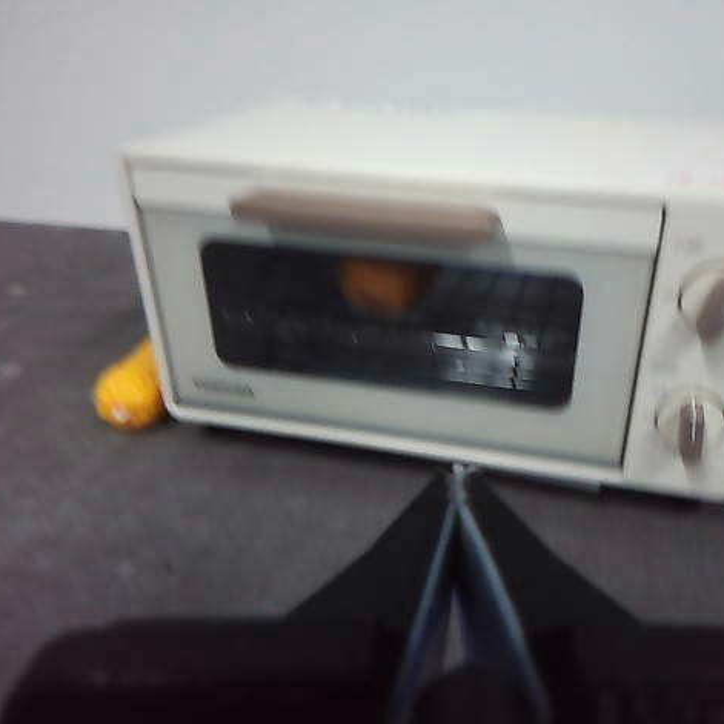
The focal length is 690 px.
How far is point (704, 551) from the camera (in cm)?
40.1
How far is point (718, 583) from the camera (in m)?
0.379
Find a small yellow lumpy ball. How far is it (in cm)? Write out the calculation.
Location: (128, 397)
Edge pixels: (120, 362), (136, 429)
Apparent span = √((136 - 120)² + (429 - 362)²) = 69 px
Actual span ≈ 4.9 cm
Depth = focal length · actual span / apparent span = 690 · 4.9 / 69 = 49.0 cm
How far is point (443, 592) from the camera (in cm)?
10.7
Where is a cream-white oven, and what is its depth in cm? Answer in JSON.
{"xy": [469, 254], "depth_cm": 36.1}
